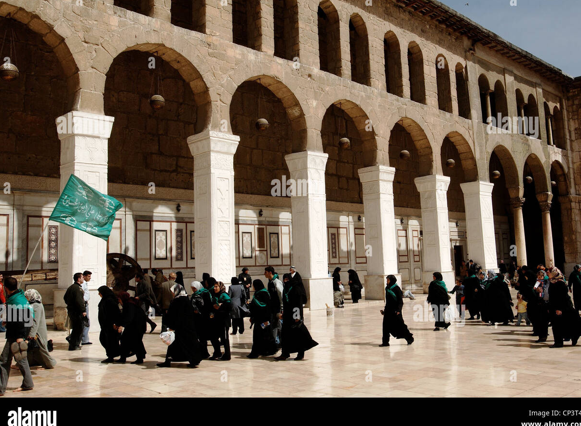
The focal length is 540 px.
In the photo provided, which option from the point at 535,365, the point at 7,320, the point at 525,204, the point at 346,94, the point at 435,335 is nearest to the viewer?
the point at 7,320

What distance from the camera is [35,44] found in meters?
13.8

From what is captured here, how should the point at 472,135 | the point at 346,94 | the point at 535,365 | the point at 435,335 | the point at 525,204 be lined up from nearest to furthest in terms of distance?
1. the point at 535,365
2. the point at 435,335
3. the point at 346,94
4. the point at 472,135
5. the point at 525,204

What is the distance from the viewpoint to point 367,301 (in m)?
17.5

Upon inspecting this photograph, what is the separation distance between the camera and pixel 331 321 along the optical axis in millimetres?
12599

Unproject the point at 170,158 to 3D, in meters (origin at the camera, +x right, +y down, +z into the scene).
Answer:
(-3.61, -1.65, 16.26)

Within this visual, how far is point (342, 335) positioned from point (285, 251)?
8840 mm

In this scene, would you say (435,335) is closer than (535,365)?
No

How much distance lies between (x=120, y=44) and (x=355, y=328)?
7874 mm

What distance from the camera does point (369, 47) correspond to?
17.3m

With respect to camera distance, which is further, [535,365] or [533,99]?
[533,99]

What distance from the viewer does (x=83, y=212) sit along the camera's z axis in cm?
887

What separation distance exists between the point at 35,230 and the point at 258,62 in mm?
7039

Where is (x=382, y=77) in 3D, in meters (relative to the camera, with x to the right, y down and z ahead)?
(3.01, -4.46, 17.67)

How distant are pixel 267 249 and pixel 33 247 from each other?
756 cm

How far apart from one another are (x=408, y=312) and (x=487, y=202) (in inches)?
337

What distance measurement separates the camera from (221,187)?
12832 mm

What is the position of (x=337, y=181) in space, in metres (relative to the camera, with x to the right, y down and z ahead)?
(1.87, -1.23, 21.30)

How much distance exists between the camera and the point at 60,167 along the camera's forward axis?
1100cm

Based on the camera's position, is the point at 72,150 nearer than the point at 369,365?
No

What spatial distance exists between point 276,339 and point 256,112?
1136 centimetres

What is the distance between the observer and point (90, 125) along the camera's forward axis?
10880 mm

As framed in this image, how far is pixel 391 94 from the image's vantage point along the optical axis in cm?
1771
